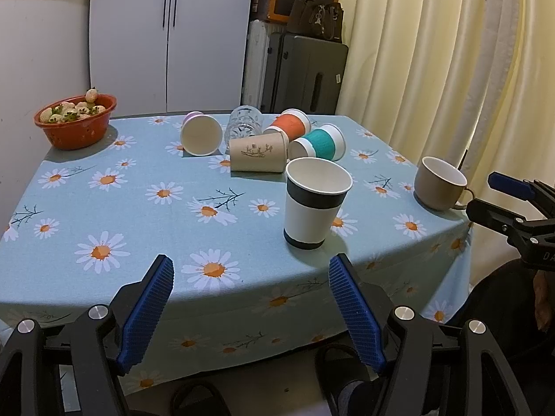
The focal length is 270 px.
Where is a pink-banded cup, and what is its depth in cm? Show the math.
Location: (201, 134)
Endpoints: (180, 128), (221, 143)
Span in pixels = sqrt((221 - 180)^2 + (143 - 128)^2) = 44 px
Real span: about 7.9 cm
Distance from the camera = focal length * real span / span in pixels = 270 * 7.9 / 44 = 48.5 cm
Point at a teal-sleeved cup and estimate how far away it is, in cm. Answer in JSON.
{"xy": [320, 146], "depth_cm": 46.1}
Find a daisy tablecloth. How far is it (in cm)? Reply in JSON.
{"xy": [120, 212], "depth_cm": 33.4}
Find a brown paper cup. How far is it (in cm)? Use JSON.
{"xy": [258, 155], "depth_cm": 42.2}
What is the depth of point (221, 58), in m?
1.633
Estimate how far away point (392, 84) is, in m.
1.103
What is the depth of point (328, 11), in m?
1.197
